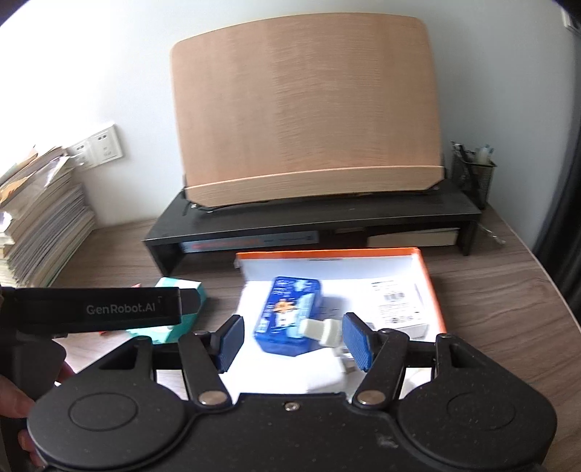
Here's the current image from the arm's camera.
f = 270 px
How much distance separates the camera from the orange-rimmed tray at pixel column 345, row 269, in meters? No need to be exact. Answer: Looks like 0.34 meters.
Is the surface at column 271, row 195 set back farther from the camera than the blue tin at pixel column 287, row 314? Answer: yes
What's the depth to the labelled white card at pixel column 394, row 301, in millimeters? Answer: I'd estimate 276 millimeters.
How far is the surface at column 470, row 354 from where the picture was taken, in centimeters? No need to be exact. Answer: 7 centimeters.
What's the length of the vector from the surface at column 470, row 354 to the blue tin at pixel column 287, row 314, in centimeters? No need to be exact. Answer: approx 22 centimeters
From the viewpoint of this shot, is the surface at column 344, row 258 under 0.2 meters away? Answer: no
